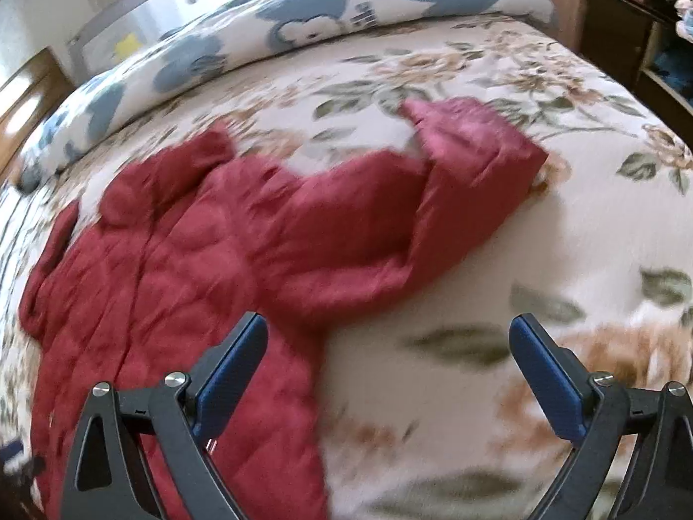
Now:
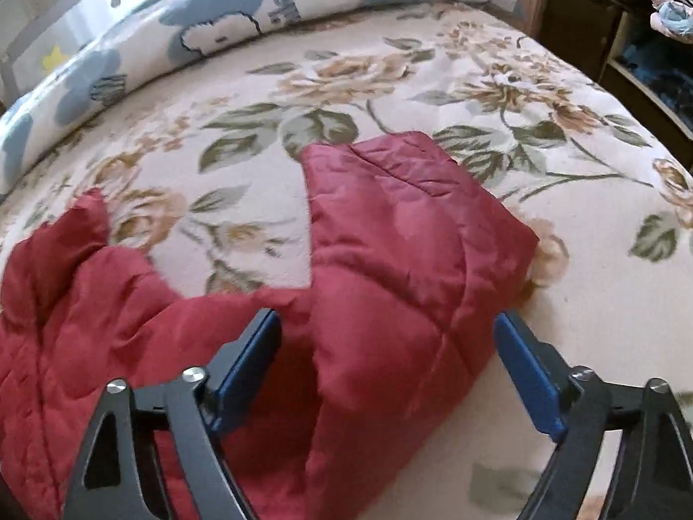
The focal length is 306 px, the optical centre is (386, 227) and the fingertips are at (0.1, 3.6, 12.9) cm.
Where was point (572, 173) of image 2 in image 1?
[576, 126]
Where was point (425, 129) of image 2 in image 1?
[478, 98]
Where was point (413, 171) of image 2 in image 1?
[470, 111]
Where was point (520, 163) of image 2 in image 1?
[540, 120]
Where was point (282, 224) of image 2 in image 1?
[384, 146]
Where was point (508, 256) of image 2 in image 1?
[525, 150]
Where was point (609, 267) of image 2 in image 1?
[600, 179]
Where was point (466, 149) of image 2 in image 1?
[504, 112]
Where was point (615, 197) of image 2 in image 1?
[607, 140]
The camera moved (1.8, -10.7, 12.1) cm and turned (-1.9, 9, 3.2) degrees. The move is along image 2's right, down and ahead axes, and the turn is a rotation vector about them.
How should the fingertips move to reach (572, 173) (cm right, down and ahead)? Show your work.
Match in image 1: (576, 126)
Lens distortion: too large to triangulate
Depth by eye ≈ 24.3 cm
Right of the camera ≈ 17.3 cm
Down from the camera ≈ -5.0 cm
From the fingertips = (right, down, depth) − fingertips = (17.3, -5.0, 24.3) − (0.1, 3.6, 12.9) = (17.2, -8.6, 11.4) cm
Between the fingers? no
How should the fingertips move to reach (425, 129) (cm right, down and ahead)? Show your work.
Match in image 1: (478, 98)
Lens distortion: too large to triangulate
Depth by eye ≈ 29.5 cm
Right of the camera ≈ 4.0 cm
Down from the camera ≈ -9.8 cm
From the fingertips = (right, down, depth) − fingertips = (4.0, -9.8, 29.5) − (0.1, 3.6, 12.9) = (3.9, -13.4, 16.6) cm
Between the fingers? no
